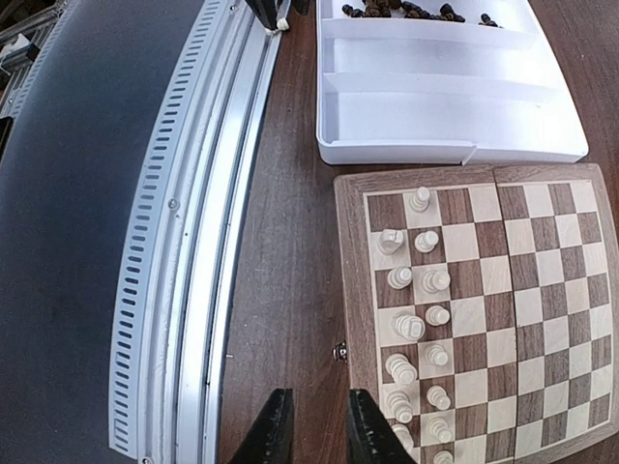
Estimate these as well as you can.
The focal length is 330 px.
From where the fingers are now, what move reaches the white tray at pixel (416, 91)? Give all three directions.
a) left 10.1 cm, down 9.5 cm, forward 27.4 cm
b) left 10.1 cm, up 9.5 cm, forward 27.4 cm
c) right 10.1 cm, down 9.5 cm, forward 27.4 cm
d) right 10.1 cm, up 9.5 cm, forward 27.4 cm

d

Side of the board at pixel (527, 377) with respect to the end effector: left or right?
a) right
b) left

a

How far forward until the jaws are level with the board?
a) 5.8 cm
b) 13.9 cm
c) 3.7 cm
d) 9.0 cm

d

